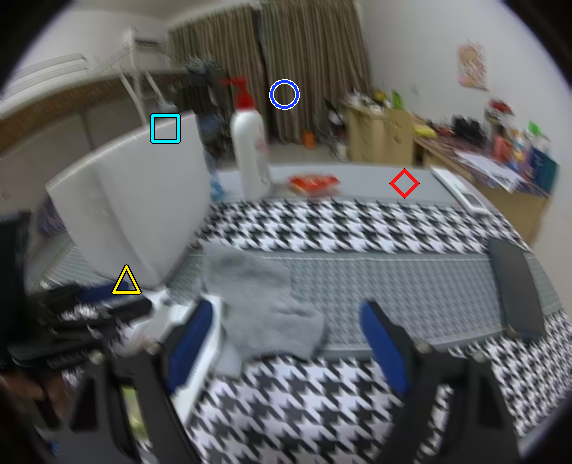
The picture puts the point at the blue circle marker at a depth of 298.9 cm.
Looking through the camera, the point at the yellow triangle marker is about 22.2 cm away.
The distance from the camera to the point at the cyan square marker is 19.4 cm.
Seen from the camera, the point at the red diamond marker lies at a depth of 36.7 cm.
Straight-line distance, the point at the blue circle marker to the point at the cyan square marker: 363.0 cm.
